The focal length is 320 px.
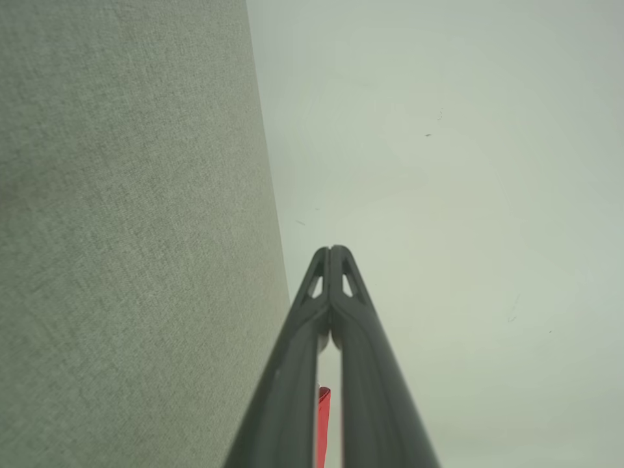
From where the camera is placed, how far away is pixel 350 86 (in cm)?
42.7

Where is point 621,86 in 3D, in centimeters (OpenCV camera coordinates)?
(39.1, -18.7, 37.2)

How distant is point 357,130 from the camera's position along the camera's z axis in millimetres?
444

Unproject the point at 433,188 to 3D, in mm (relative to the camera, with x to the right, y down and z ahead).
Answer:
(177, -67, 457)

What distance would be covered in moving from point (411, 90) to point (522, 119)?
0.15 metres

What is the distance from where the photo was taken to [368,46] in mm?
408

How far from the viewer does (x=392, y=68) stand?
41.0 centimetres

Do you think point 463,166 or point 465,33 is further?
point 463,166

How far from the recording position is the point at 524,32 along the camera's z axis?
0.37m

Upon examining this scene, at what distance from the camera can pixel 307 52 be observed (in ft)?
1.40

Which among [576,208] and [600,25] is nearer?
[600,25]

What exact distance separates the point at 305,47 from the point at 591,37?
0.35m

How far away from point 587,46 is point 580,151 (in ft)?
0.42

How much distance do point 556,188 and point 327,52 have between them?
36.6 cm

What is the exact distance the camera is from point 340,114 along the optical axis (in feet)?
1.45

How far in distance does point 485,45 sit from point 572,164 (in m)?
0.20

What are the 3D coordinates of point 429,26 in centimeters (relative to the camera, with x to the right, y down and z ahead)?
(14.5, -25.5, 38.6)

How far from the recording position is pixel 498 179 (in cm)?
43.0

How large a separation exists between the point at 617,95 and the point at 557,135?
83 mm

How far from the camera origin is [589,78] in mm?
374
